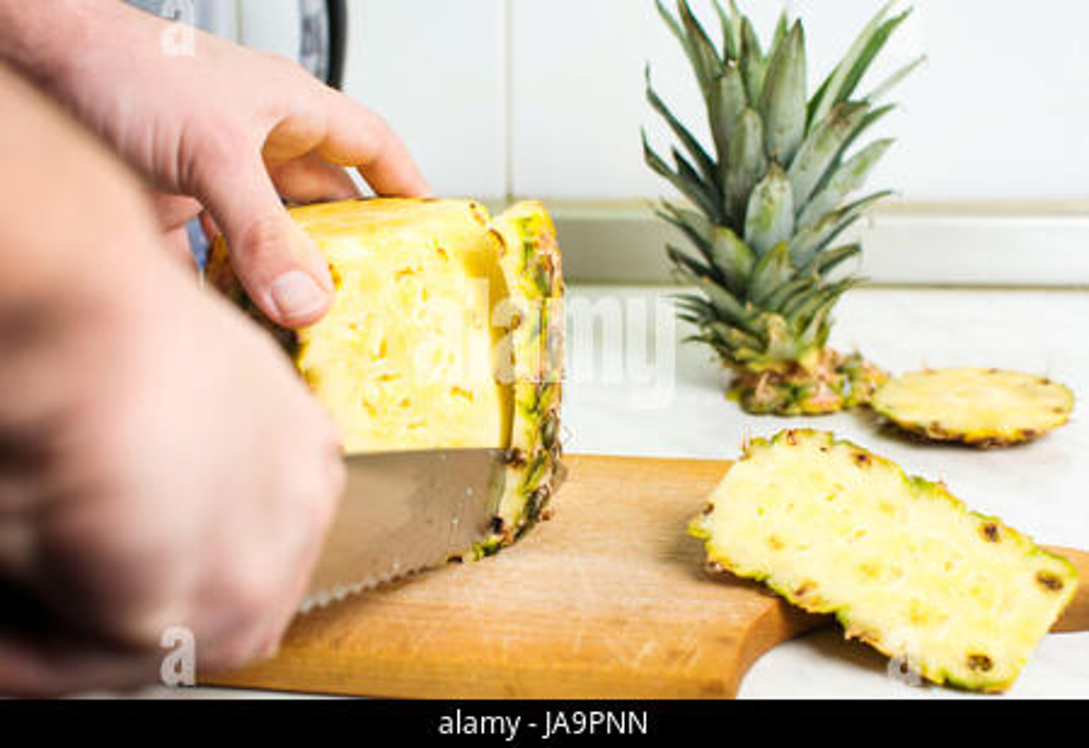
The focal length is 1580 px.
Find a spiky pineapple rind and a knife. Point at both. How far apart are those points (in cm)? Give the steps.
Spiky pineapple rind: pixel (845, 613), depth ~ 53.3 cm
Knife: pixel (405, 516), depth ~ 54.5 cm
Offset across the image ~ 15.2 cm
Depth offset = 54.5 - 53.3 = 1.2 cm
Total distance = sqrt(offset across the image**2 + depth offset**2) = sqrt(15.2**2 + 1.2**2) = 15.2 cm
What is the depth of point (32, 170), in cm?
31.1
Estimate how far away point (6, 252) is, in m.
0.304
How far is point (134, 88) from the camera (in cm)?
58.3
